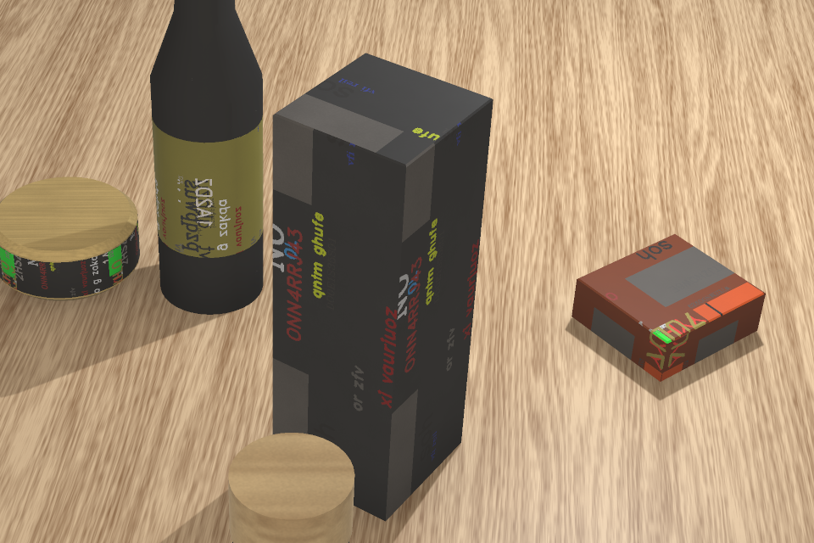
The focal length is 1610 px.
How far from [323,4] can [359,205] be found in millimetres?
573

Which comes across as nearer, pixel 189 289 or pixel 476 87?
pixel 189 289

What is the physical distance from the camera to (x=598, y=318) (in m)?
0.916

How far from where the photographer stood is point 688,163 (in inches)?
42.51

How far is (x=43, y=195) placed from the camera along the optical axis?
94.8 centimetres

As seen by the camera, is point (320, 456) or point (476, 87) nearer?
point (320, 456)

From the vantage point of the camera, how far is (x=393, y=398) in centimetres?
74.7

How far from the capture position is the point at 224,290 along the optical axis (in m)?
0.913

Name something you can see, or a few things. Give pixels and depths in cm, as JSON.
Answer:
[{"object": "can", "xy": [67, 238], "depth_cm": 91.4}]

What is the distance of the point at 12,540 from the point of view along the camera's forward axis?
77.1 centimetres

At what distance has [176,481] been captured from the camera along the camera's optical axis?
0.809 meters

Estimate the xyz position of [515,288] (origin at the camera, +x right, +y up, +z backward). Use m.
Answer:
(0.064, -0.010, -0.955)

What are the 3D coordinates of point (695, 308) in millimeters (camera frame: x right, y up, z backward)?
(162, -21, -901)

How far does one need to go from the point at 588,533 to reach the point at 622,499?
3.2 centimetres

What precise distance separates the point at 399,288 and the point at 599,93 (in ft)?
1.582

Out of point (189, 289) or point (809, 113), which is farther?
point (809, 113)

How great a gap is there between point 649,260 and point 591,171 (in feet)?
0.471

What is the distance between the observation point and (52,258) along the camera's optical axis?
0.903 m
